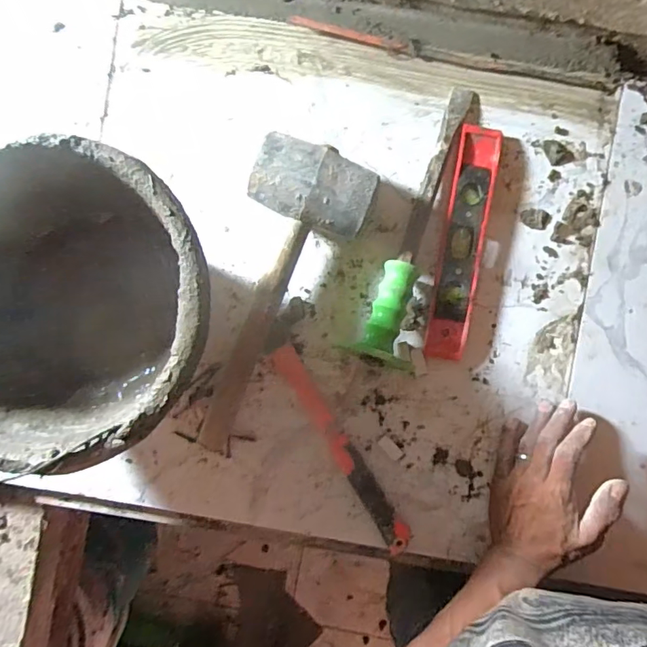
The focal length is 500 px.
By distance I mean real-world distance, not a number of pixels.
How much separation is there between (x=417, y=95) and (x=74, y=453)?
0.441m

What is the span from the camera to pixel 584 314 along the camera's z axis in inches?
19.59

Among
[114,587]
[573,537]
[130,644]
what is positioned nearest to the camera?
[573,537]

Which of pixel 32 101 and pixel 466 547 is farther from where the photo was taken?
pixel 32 101

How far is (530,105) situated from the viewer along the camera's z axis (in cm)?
49.2

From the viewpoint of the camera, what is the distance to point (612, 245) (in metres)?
0.495

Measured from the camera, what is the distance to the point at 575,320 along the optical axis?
0.498 metres

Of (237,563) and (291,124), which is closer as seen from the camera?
(291,124)

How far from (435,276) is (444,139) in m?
0.132

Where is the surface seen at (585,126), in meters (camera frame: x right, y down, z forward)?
(0.259, -0.195, 0.493)

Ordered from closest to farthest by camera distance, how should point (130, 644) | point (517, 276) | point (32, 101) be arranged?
1. point (517, 276)
2. point (32, 101)
3. point (130, 644)

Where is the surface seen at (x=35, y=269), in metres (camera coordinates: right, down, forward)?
(-0.243, -0.046, 0.421)

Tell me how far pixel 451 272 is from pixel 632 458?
0.260 m

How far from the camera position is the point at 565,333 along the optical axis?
1.635ft

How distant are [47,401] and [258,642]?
1.083 m

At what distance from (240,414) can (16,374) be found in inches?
7.70

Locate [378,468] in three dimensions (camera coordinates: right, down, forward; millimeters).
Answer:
(54, 144, 494)

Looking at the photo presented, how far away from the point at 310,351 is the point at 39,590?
40.4 cm

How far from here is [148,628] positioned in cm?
117.9

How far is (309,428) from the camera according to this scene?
0.502m

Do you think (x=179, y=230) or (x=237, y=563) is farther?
(x=237, y=563)

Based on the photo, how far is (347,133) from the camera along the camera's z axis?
498 millimetres

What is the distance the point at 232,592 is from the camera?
1242 mm
